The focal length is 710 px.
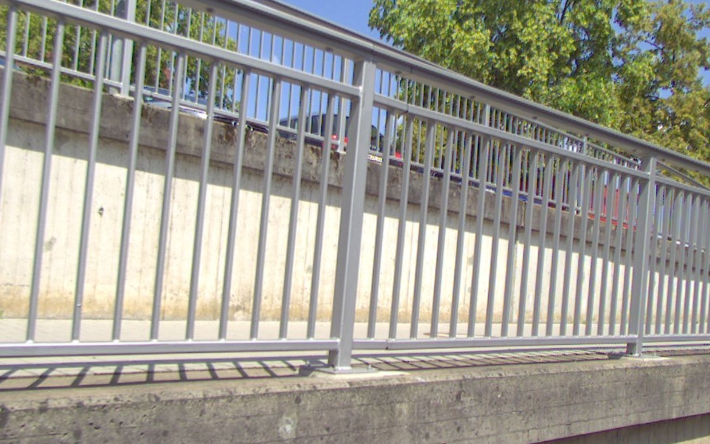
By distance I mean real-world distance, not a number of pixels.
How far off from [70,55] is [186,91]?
0.40 m

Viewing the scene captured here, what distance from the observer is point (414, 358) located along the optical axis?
3.52 m

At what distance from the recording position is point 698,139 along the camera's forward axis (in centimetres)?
2182

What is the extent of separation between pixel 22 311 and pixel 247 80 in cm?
363

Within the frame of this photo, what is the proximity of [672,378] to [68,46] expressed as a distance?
12.6ft

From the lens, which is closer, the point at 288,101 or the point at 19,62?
the point at 19,62

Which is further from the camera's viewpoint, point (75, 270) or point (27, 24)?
point (75, 270)

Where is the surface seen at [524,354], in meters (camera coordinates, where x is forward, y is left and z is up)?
(4.12, -0.98, -0.74)

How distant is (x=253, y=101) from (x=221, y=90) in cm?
13

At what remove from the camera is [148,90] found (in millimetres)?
2336

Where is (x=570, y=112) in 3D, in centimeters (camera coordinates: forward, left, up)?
(388, -114, 55)

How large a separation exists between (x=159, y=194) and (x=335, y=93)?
3.63 meters

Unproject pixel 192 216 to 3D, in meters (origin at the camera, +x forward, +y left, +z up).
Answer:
(6.38, 1.46, 0.04)

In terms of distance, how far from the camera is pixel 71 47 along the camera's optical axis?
7.16 ft

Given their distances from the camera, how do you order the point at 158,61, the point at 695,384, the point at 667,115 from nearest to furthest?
the point at 158,61
the point at 695,384
the point at 667,115

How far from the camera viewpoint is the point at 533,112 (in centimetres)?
383

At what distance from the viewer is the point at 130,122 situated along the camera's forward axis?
19.3ft

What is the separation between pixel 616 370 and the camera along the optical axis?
3.93 metres

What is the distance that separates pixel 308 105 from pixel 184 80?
1.74ft

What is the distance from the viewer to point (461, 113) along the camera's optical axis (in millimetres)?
3324

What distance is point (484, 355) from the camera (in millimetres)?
3848

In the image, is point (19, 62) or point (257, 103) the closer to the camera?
point (19, 62)

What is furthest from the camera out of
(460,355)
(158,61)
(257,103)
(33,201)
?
(33,201)
